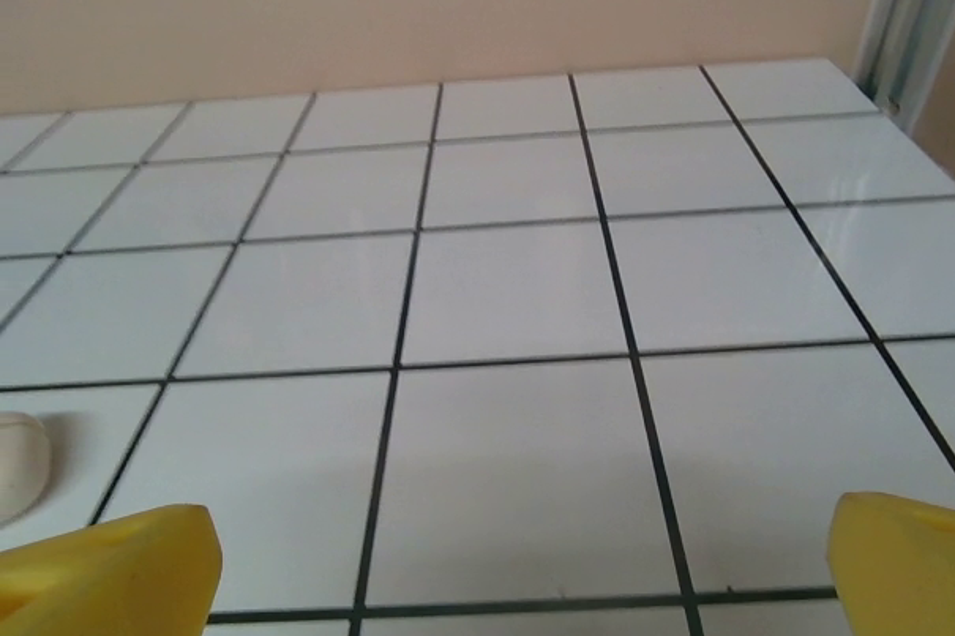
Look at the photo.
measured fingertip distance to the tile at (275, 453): 168 mm
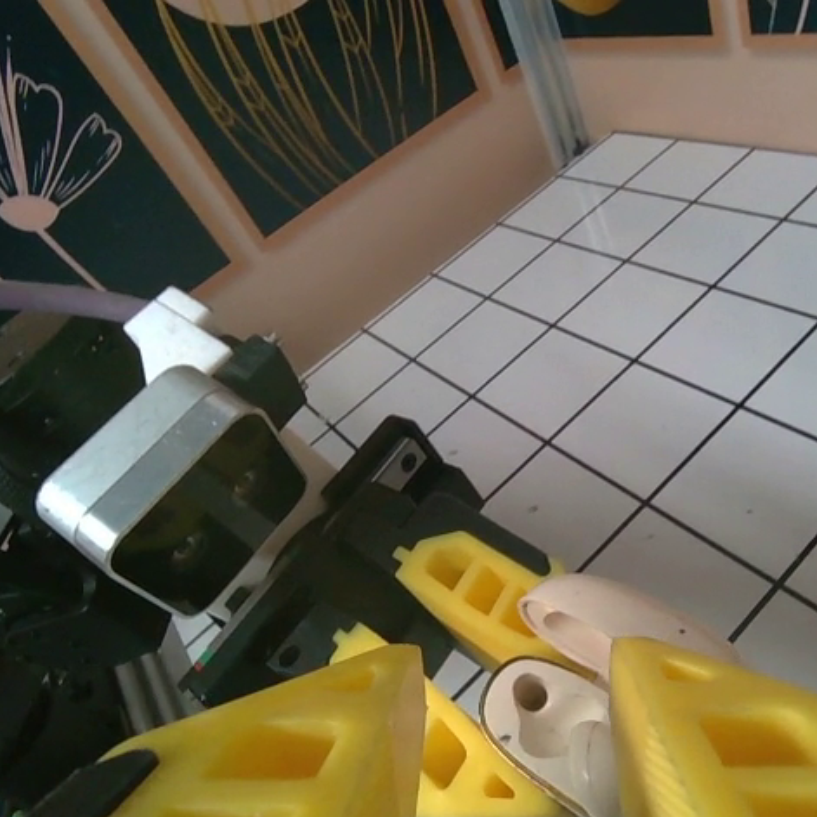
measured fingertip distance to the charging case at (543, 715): 54 mm
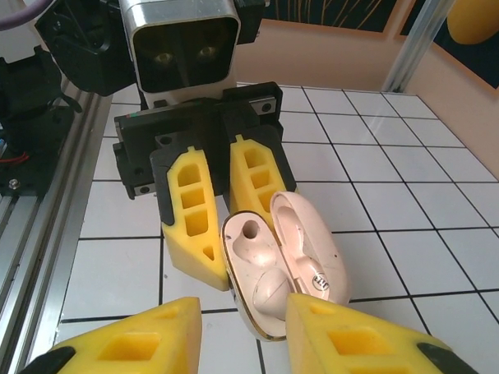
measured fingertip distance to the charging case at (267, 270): 36 mm
